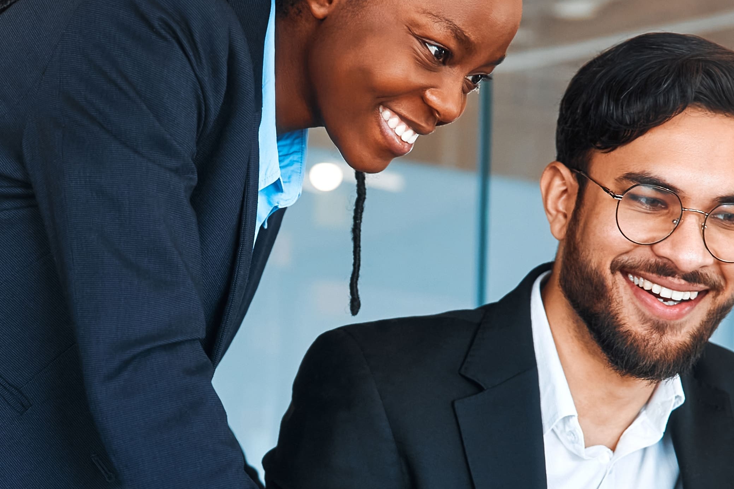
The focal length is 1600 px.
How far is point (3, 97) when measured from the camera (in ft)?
4.27

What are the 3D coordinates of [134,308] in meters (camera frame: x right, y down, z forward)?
(-0.17, 0.05, 1.19)

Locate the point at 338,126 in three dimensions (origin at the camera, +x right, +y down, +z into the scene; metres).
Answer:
(-0.03, -0.11, 1.47)

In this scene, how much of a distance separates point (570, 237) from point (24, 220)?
88 centimetres

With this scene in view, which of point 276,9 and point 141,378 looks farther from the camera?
point 276,9

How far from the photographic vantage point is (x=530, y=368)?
6.02 feet

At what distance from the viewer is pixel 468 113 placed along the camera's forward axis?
3.76 meters

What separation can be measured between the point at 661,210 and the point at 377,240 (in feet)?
5.77

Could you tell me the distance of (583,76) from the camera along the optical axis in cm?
206

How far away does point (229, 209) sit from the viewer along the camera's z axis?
133 cm

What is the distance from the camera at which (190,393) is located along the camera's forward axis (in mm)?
1188

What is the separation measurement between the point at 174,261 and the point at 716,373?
37.8 inches

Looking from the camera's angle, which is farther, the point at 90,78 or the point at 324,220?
the point at 324,220

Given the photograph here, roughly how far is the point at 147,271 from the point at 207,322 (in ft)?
0.58

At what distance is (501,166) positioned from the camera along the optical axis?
12.3 ft

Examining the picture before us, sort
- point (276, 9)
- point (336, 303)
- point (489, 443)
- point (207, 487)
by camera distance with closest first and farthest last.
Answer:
point (207, 487) → point (276, 9) → point (489, 443) → point (336, 303)

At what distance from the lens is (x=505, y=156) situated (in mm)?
3751

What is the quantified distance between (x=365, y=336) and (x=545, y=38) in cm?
213

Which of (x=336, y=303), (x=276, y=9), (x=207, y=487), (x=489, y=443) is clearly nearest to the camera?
(x=207, y=487)

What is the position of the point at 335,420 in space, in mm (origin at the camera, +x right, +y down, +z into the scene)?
(-35, 197, 1777)

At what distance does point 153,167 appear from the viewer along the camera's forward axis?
48.5 inches

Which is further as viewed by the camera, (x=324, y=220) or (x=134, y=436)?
(x=324, y=220)

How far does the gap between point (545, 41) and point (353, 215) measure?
1.98m
